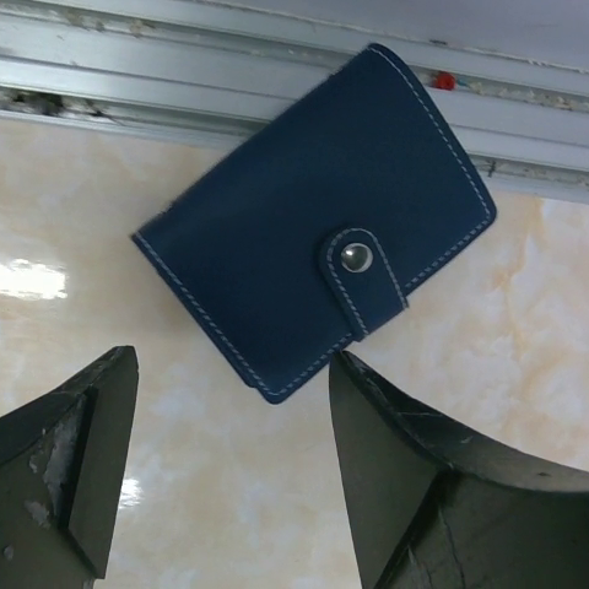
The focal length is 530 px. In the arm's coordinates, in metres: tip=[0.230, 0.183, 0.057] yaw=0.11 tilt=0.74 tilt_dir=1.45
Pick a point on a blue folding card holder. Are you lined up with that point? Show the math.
Blue folding card holder: pixel (293, 248)
Where the gripper would land if lowered vertically: (211, 339)
Error right in the image ≈ 0.027 m
Error up in the image ≈ 0.030 m
Image right, in the arm's axes = (cos(yaw), sin(yaw)) = (cos(0.11), sin(0.11)) = (0.994, 0.110)
Image up, in the arm's axes = (-sin(yaw), cos(yaw)) = (-0.110, 0.994)
Move = error right * image right + error up * image up = 0.027 * (0.994, 0.110) + 0.030 * (-0.110, 0.994) = (0.024, 0.033) m
Target = tip + move = (0.230, 0.183) + (0.024, 0.033) = (0.254, 0.216) m
Length of the move = sqrt(0.024^2 + 0.033^2) = 0.041 m
Lined up (within 0.02 m)? 0.041 >= 0.02, so no
